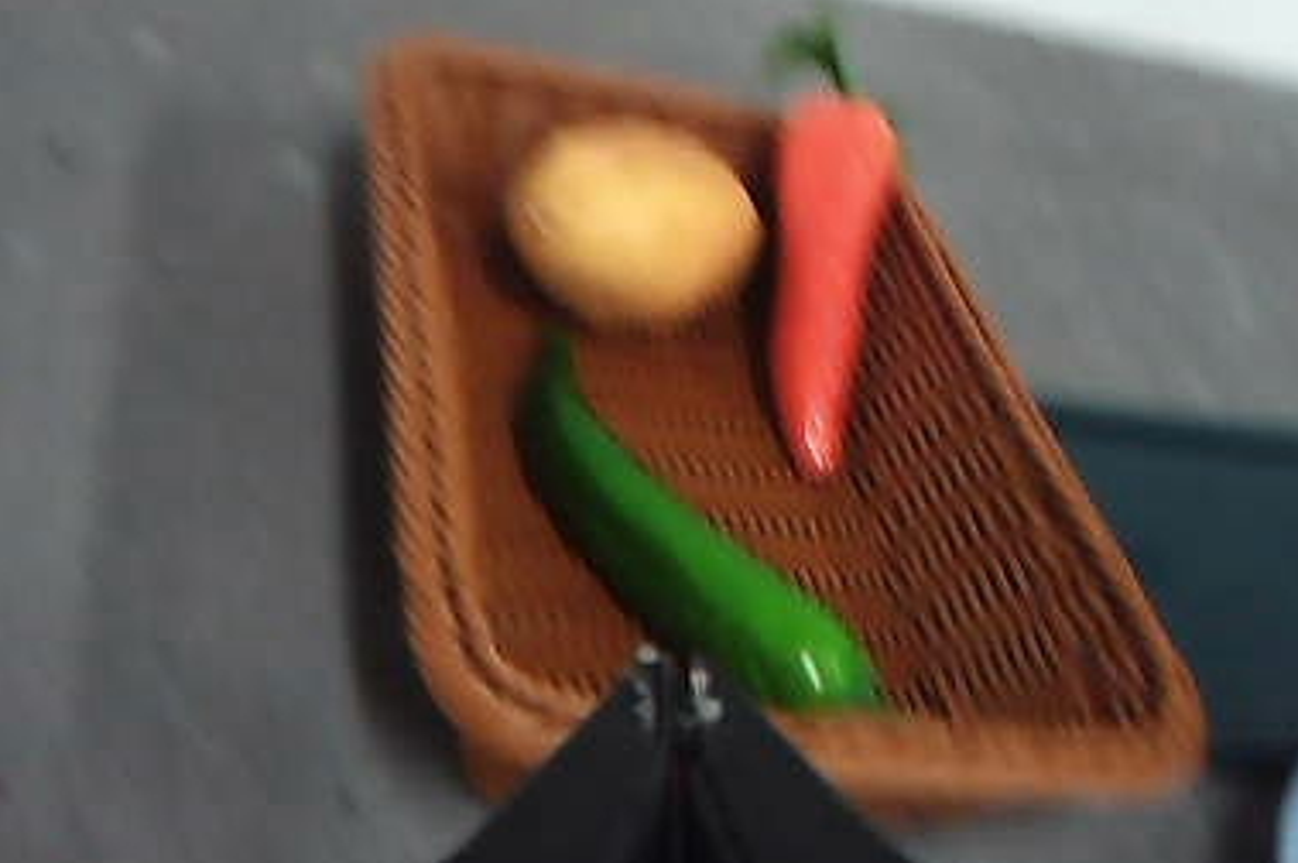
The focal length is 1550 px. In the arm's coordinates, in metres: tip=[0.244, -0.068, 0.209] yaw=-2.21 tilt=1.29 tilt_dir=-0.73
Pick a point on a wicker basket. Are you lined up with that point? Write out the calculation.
Wicker basket: at (453, 597)
Spot straight below the gripper: below the image
Gap right in the image ≈ -0.003 m
Gap up in the image ≈ 0.143 m
Image right, in the arm's axes = (cos(yaw), sin(yaw)) = (cos(-2.21), sin(-2.21)) = (-0.597, -0.803)
Image up, in the arm's axes = (-sin(yaw), cos(yaw)) = (0.803, -0.597)
Move = gap right * image right + gap up * image up = -0.003 * (-0.597, -0.803) + 0.143 * (0.803, -0.597) = (0.117, -0.083) m
Goal = tip + move = (0.244, -0.068) + (0.117, -0.083) = (0.361, -0.151) m
Distance to move = sqrt(0.117^2 + (-0.083)^2) = 0.143 m
Lined up (within 0.02 m)? 0.143 >= 0.02, so no
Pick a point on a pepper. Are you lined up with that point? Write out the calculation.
Pepper: at (679, 549)
Spot straight below the gripper: below the image
Gap right in the image ≈ 0.055 m
Gap up in the image ≈ 0.203 m
Image right, in the arm's axes = (cos(yaw), sin(yaw)) = (cos(-2.21), sin(-2.21)) = (-0.597, -0.803)
Image up, in the arm's axes = (-sin(yaw), cos(yaw)) = (0.803, -0.597)
Move = gap right * image right + gap up * image up = 0.055 * (-0.597, -0.803) + 0.203 * (0.803, -0.597) = (0.130, -0.165) m
Goal = tip + move = (0.244, -0.068) + (0.130, -0.165) = (0.374, -0.233) m
Distance to move = sqrt(0.130^2 + (-0.165)^2) = 0.210 m
Lined up (within 0.02 m)? 0.210 >= 0.02, so no
